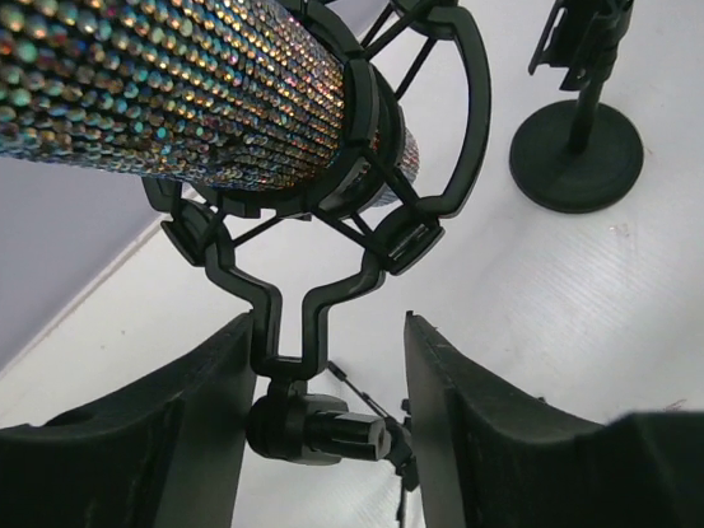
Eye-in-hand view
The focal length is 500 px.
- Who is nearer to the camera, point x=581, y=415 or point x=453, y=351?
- Point x=453, y=351.
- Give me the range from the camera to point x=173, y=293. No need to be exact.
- 52 centimeters.
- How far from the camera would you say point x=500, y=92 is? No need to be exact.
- 51 centimeters.
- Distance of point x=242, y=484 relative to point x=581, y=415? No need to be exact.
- 29 centimeters.
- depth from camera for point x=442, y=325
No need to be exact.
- 44 centimeters.
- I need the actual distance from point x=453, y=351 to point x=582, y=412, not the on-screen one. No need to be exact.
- 34 centimeters.
